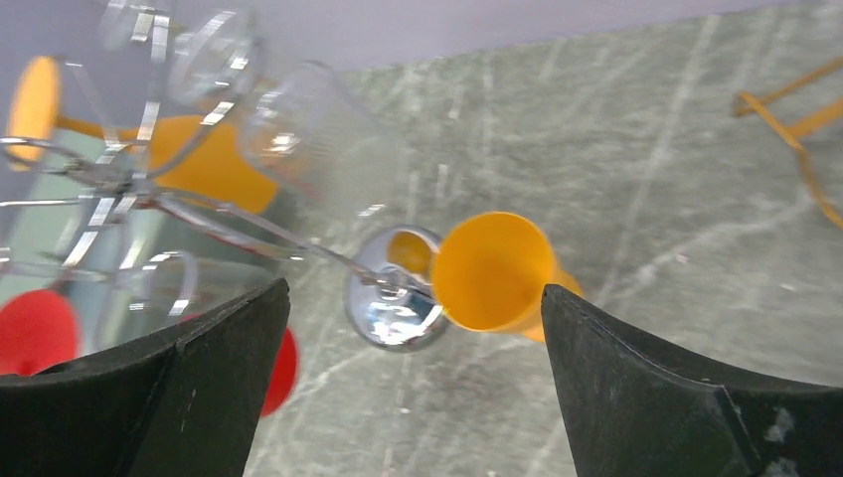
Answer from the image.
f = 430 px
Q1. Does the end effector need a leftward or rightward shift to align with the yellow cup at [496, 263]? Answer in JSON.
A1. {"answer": "right"}

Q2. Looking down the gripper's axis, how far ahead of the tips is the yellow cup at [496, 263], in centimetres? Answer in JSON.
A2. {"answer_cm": 12.4}

